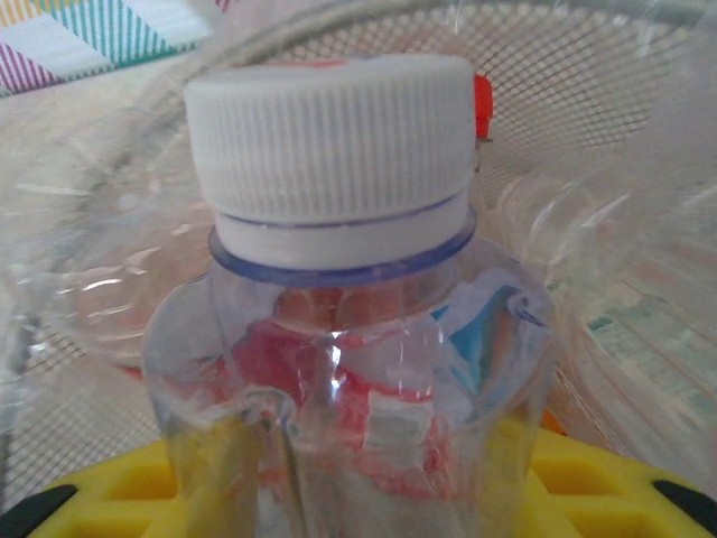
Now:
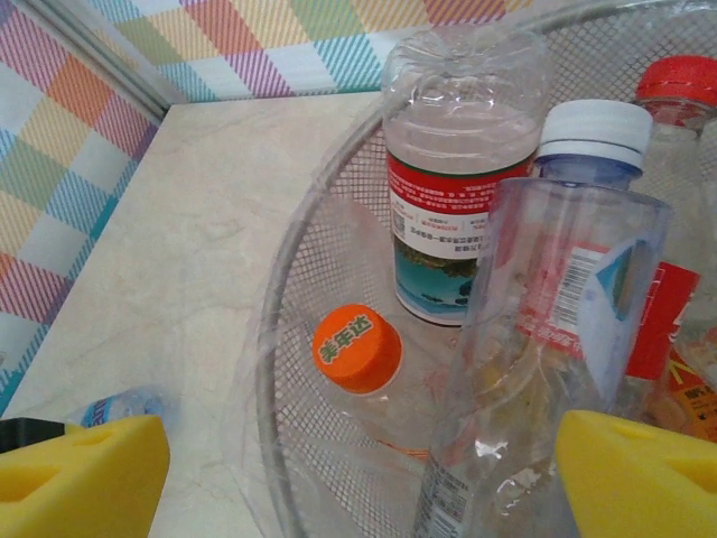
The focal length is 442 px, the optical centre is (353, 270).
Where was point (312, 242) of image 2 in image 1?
[23, 449]
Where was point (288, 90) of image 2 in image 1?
[51, 76]
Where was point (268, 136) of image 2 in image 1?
[46, 143]
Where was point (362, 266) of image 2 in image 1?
[129, 418]
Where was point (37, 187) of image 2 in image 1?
out of view
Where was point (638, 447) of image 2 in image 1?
on the gripper
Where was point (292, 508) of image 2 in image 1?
out of view
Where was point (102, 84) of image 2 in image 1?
out of view
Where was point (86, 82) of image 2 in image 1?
out of view
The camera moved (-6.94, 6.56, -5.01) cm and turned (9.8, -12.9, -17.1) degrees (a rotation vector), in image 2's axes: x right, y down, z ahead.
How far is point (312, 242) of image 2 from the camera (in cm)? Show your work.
Match in image 1: (23, 449)
Lens distortion: small
Corrected for the turn = (23, 449) rotated by (-9.8, 12.9, 17.1) degrees = (99, 424)
Parallax in x = 99 − 312 = -213 px
Pixels from centre = 99 − 353 = -254 px
Depth = (focal length × move right − pixels from centre × move ahead) ÷ parallax = (442 × (-6.94) − (-254) × (-5.01)) ÷ (-213) = (-3067.48 − 1272.54) ÷ (-213) = -4340.02 ÷ (-213) = 20.4 cm
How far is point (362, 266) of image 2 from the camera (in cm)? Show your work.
Match in image 1: (129, 418)
Lens distortion: small
Corrected for the turn = (129, 418) rotated by (-9.8, 12.9, 17.1) degrees = (191, 430)
Parallax in x = 191 − 362 = -171 px
Pixels from centre = 191 − 353 = -162 px
Depth = (focal length × move right − pixels from centre × move ahead) ÷ parallax = (442 × (-6.94) − (-162) × (-5.01)) ÷ (-171) = (-3067.48 − 811.62) ÷ (-171) = -3879.1 ÷ (-171) = 22.7 cm
